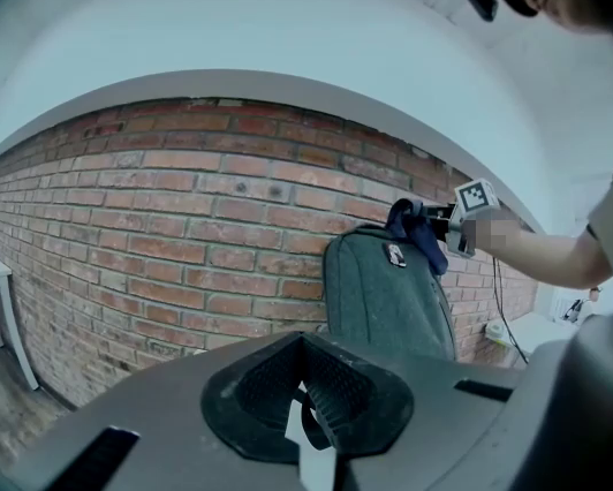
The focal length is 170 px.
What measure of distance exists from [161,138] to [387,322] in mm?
667

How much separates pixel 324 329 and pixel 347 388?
409 mm

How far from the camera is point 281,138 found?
40.7cm

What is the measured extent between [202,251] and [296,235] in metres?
0.235

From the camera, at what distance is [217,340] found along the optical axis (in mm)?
385

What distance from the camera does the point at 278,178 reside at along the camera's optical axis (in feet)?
1.343

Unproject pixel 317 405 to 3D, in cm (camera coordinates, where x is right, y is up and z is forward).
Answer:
(0.9, -10.4, 8.8)

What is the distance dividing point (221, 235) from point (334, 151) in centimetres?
36.6

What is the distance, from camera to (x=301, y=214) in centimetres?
42.3

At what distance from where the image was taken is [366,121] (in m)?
0.392

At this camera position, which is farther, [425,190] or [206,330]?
[425,190]

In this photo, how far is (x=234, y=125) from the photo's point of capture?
1.247 ft

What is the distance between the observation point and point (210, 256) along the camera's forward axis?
1.247 ft

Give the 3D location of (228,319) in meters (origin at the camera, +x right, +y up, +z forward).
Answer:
(-0.195, -0.189, 0.391)

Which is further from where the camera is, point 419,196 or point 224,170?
point 419,196

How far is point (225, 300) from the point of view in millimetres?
389

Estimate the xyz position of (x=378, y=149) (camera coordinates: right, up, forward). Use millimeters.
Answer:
(216, 287, 463)

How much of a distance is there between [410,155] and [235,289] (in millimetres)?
661

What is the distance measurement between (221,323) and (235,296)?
3.27 inches

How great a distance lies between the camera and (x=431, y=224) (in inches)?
14.85

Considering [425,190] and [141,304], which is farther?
[425,190]
